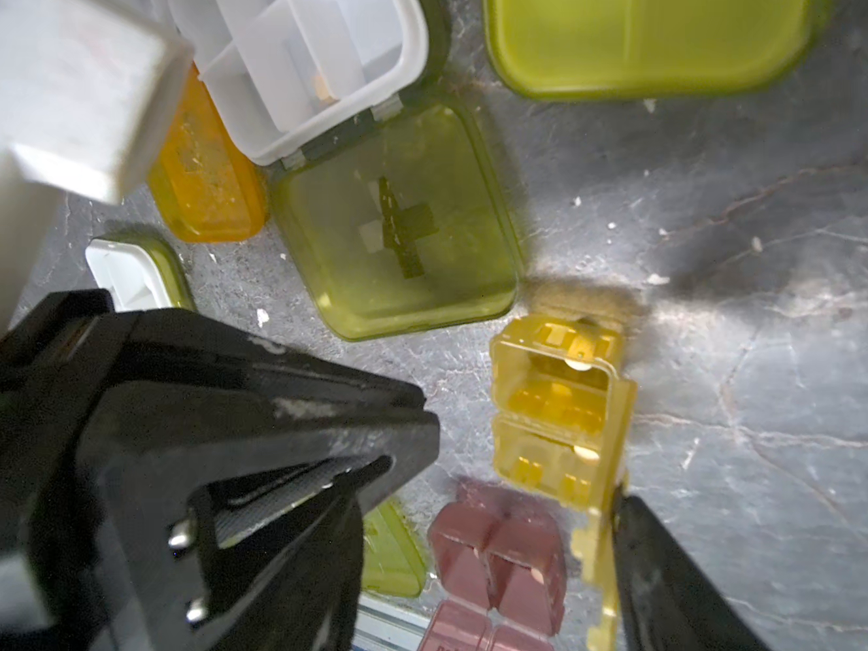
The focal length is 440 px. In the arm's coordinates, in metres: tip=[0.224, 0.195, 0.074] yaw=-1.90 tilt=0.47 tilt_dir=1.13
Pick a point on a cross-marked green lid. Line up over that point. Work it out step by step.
Cross-marked green lid: at (393, 217)
Spot straight below the gripper: (580, 359)
Offset right in the picture ≈ -0.075 m
Offset up in the picture ≈ 0.034 m
Picture right, in the arm's axes = (cos(yaw), sin(yaw)) = (cos(-1.90), sin(-1.90)) = (-0.323, -0.946)
Picture up, in the arm's axes = (-sin(yaw), cos(yaw)) = (0.946, -0.323)
Move = offset right × picture right + offset up × picture up = -0.075 × (-0.323, -0.946) + 0.034 × (0.946, -0.323) = (0.056, 0.060) m
New position = tip + move = (0.224, 0.195) + (0.056, 0.060) = (0.280, 0.255) m
Distance to move = √(0.056² + 0.060²) = 0.082 m
Lined up before the move (within 0.02 m)? 0.082 ≥ 0.02, so no
